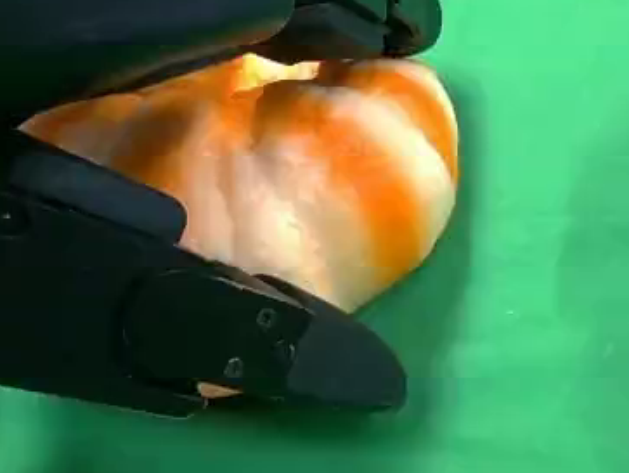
(1) What distance is the surface at (479, 161) from the camera at? Use a full sentence.
Solution: From the lens, the surface at (479, 161) is about 17.8 cm away.
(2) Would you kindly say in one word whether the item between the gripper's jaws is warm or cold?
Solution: Unknown
(3) Report the depth value at the surface at (264, 125). Use a full sentence.
Solution: Relative to the camera, the surface at (264, 125) sits at a depth of 13.4 cm.
(4) Quick one: depth of the spot at (317, 168)? Use a full sentence.
Solution: The estimated depth of the spot at (317, 168) from the camera is 13.2 cm.
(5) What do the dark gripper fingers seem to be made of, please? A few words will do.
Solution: Probably black plastic.
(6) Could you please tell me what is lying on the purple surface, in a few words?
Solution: The surface is actually green.
